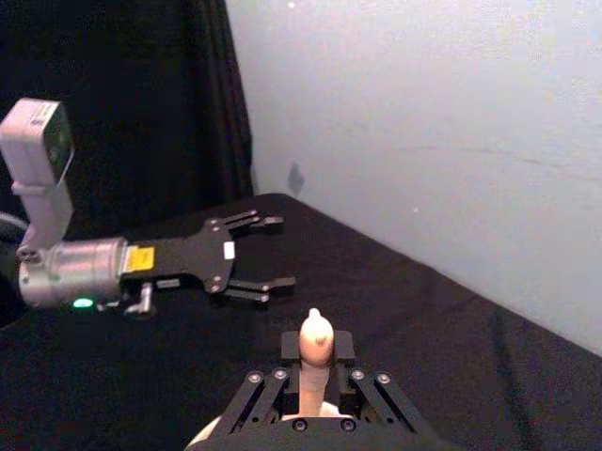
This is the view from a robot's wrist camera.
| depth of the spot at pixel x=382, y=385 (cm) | 12.8 |
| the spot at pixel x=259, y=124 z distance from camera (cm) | 86.7 |
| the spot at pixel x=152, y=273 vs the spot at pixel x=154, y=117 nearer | spot at pixel x=152, y=273 |
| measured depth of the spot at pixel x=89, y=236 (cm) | 89.9 |
